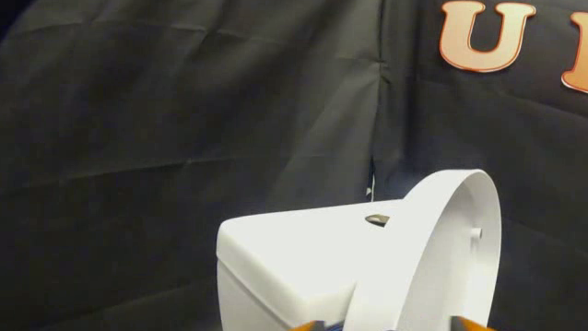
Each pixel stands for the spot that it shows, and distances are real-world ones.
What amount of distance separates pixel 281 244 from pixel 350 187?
910 millimetres

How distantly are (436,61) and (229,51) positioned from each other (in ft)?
2.302

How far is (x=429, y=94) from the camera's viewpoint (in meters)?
0.966

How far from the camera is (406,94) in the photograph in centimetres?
105.4

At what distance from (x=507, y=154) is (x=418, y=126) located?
34.6cm

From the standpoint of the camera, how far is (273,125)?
92.5 cm

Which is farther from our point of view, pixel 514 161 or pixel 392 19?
pixel 392 19

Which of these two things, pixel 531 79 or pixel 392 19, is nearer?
pixel 531 79

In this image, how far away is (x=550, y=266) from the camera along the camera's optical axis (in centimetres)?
57.0

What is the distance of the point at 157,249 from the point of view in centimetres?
74.8

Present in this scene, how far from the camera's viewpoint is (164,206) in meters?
0.765

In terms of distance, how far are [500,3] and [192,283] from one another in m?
1.440

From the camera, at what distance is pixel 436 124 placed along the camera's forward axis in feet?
3.074

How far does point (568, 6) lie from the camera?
1.752 ft

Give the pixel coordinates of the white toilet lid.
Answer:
[429, 268]

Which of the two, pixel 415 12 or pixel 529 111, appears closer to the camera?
pixel 529 111

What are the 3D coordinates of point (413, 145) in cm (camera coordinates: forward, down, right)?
(101.1, -9.0, 41.6)

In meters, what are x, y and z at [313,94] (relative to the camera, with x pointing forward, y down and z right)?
(0.985, -0.270, 0.054)
